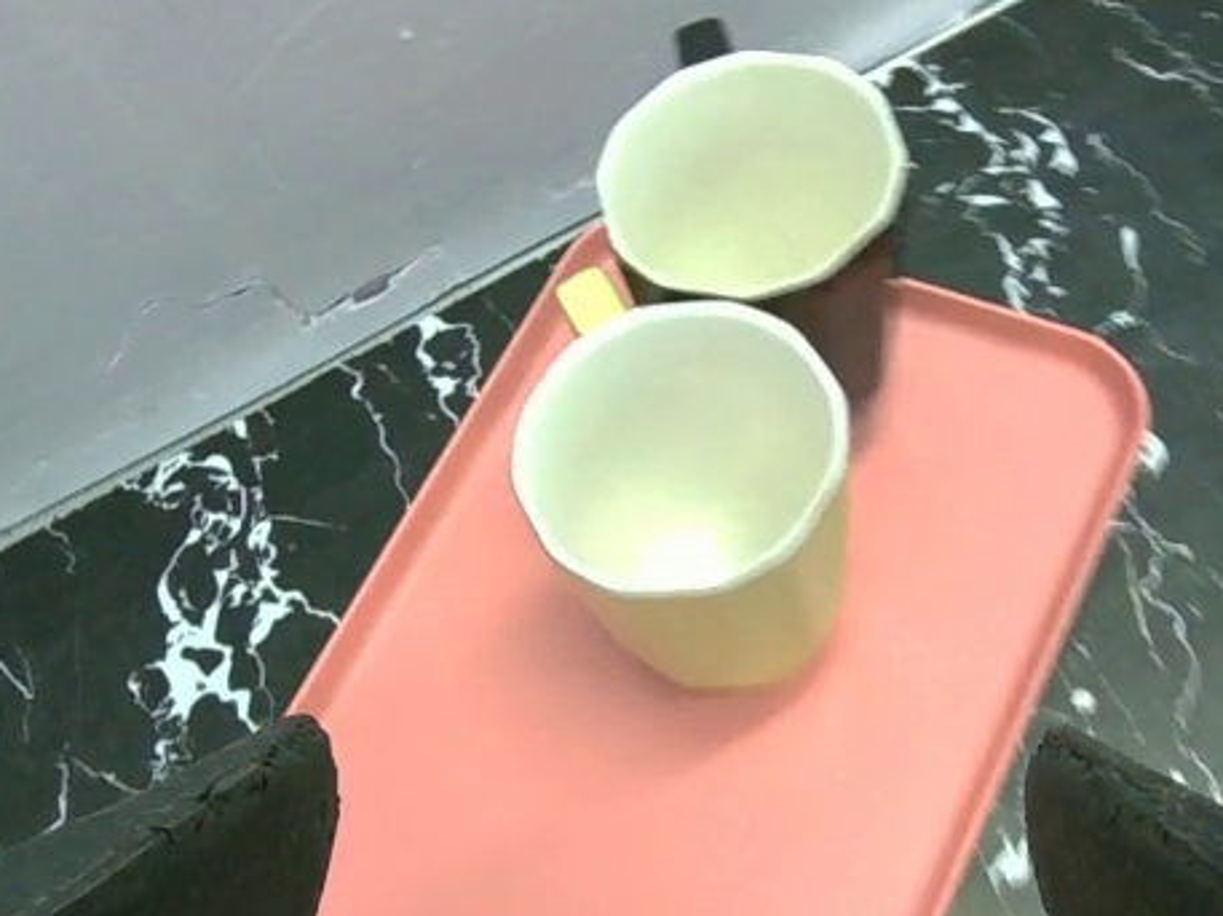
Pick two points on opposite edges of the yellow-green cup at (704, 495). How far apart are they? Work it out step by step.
Actual size ≈ 8.0 cm
Edge pixels: (517, 495), (847, 495)
Apparent size = 847 − 517 = 330 px
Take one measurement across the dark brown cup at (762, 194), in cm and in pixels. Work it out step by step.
Actual size ≈ 8.8 cm
Edge pixels: (615, 129), (894, 253)
Apparent size = √((894 − 615)² + (253 − 129)²) = 305 px
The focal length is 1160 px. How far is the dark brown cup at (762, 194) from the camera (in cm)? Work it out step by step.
Distance from the camera = focal length × actual size ÷ apparent size = 1160 × 8.8 ÷ 305 = 33.5 cm
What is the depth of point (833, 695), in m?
0.37
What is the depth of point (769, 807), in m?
0.36
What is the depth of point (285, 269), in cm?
43.7
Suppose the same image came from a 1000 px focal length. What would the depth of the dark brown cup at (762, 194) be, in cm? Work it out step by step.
Distance from the camera = focal length × actual size ÷ apparent size = 1000 × 8.8 ÷ 305 = 28.9 cm
